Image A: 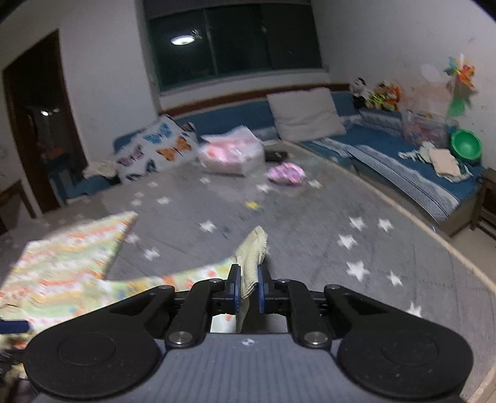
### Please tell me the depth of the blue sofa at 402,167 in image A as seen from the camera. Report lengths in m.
1.052 meters.

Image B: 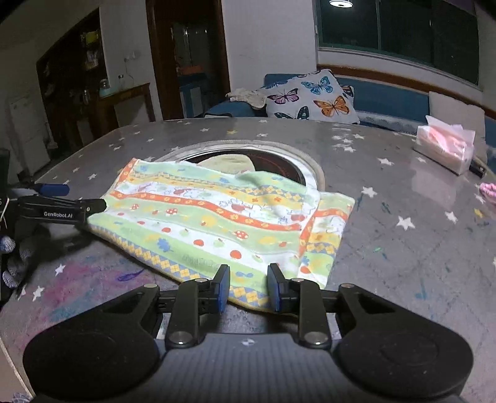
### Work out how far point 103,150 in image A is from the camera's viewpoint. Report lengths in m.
1.745 meters.

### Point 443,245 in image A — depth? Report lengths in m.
0.193 meters.

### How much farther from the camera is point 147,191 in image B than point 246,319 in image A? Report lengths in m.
0.090 meters.

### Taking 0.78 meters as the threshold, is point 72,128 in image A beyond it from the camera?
Yes.

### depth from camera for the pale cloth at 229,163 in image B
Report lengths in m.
0.352 meters.

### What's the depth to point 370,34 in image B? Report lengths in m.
1.605 meters.

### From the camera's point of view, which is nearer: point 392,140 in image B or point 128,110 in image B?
Point 392,140 in image B.

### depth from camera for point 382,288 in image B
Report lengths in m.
0.156 meters.

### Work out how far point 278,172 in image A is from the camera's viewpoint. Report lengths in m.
0.405 meters.

